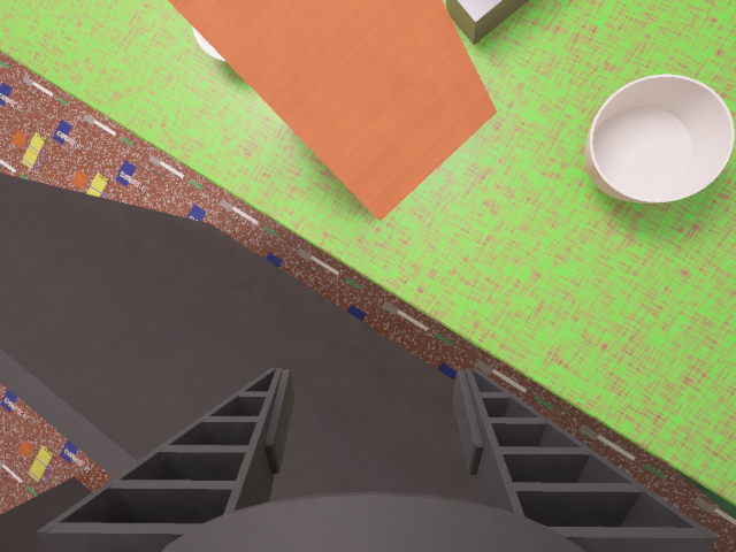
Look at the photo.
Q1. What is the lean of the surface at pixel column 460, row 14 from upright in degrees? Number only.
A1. 1

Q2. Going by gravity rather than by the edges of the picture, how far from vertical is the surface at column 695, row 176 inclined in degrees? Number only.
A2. 12

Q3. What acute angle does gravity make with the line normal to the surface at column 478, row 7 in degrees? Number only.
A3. 0

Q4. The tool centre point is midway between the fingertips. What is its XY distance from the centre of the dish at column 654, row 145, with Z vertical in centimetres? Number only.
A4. 21.3

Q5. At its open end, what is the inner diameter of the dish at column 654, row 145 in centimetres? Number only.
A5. 8.7

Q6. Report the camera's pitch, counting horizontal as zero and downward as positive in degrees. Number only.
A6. 78

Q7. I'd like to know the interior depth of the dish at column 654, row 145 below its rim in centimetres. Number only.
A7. 3.4

